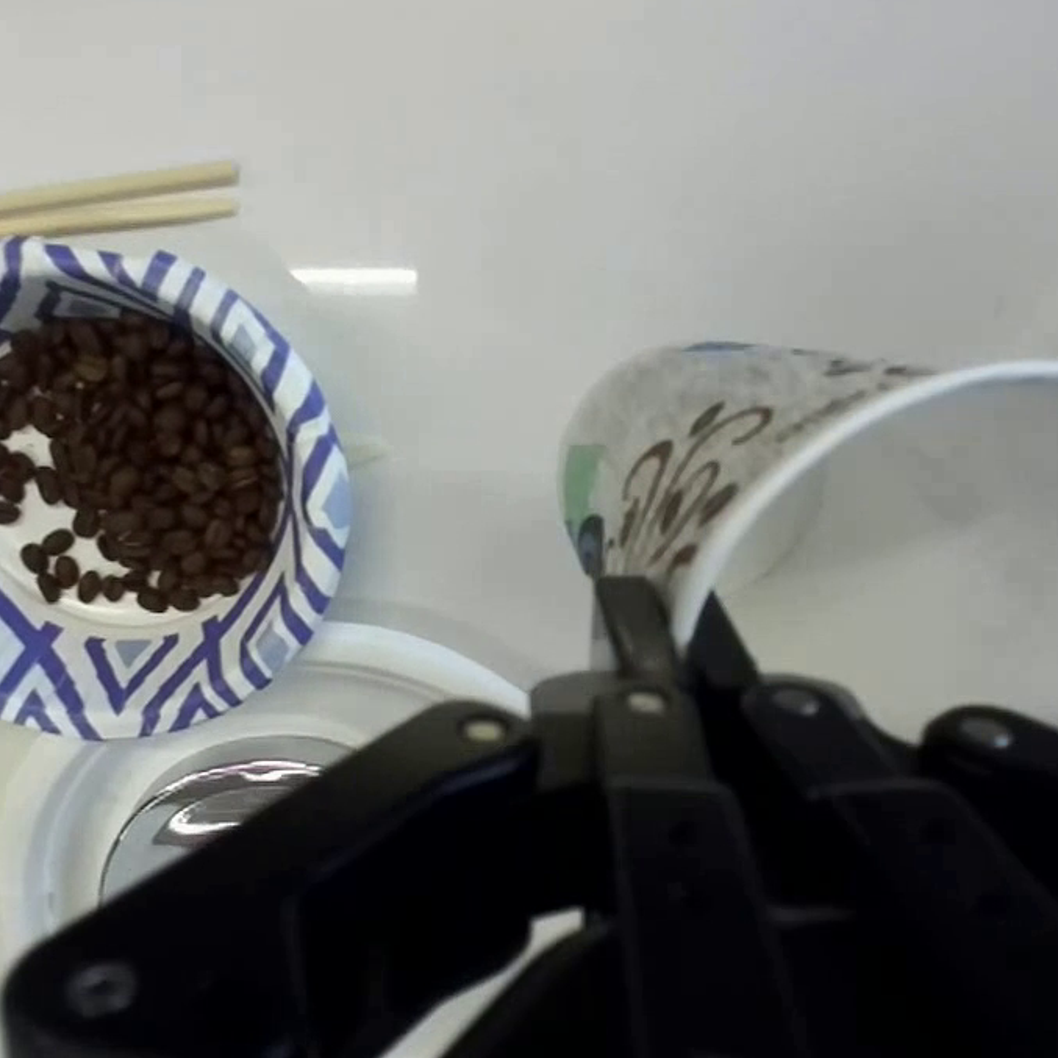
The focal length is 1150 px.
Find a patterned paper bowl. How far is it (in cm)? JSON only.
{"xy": [100, 671], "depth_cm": 35.6}
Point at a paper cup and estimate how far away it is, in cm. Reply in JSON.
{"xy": [963, 535], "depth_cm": 21.4}
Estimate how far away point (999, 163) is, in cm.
32.5
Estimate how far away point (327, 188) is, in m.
0.333
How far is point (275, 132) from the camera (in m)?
0.329
